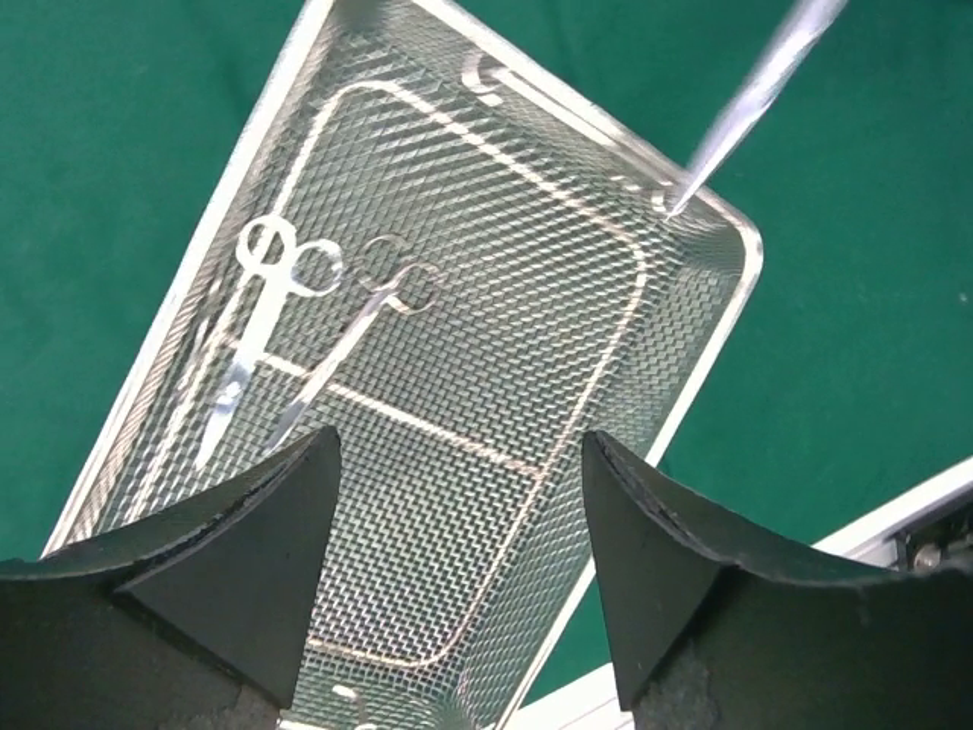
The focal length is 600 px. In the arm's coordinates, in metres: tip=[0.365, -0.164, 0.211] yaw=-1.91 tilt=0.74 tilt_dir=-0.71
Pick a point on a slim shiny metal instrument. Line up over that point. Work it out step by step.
Slim shiny metal instrument: pixel (278, 274)
Going straight down, the gripper lands at: (369, 334)
Gap right in the picture ~ -0.046 m
Gap up in the picture ~ 0.034 m
Picture right, in the arm's axes = (cos(yaw), sin(yaw)) = (cos(-1.91), sin(-1.91)) = (-0.333, -0.943)
Picture up, in the arm's axes = (-sin(yaw), cos(yaw)) = (0.943, -0.333)
Move = gap right * picture right + gap up * picture up = -0.046 * (-0.333, -0.943) + 0.034 * (0.943, -0.333) = (0.047, 0.032) m
New position = tip + move = (0.365, -0.164) + (0.047, 0.032) = (0.412, -0.132) m
Distance to move = sqrt(0.047**2 + 0.032**2) = 0.057 m
Lined up before the move (within 0.02 m)? 0.057 >= 0.02, so no
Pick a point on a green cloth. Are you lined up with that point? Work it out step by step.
Green cloth: pixel (836, 402)
Going straight down, the gripper lands at: (369, 334)
Gap right in the picture ~ 0.348 m
Gap up in the picture ~ -0.066 m
Picture right, in the arm's axes = (cos(yaw), sin(yaw)) = (cos(-1.91), sin(-1.91)) = (-0.333, -0.943)
Picture up, in the arm's axes = (-sin(yaw), cos(yaw)) = (0.943, -0.333)
Move = gap right * picture right + gap up * picture up = 0.348 * (-0.333, -0.943) + (-0.066) * (0.943, -0.333) = (-0.178, -0.306) m
New position = tip + move = (0.365, -0.164) + (-0.178, -0.306) = (0.187, -0.470) m
Distance to move = sqrt((-0.178)**2 + (-0.306)**2) = 0.354 m
Lined up (within 0.02 m)? 0.354 >= 0.02, so no
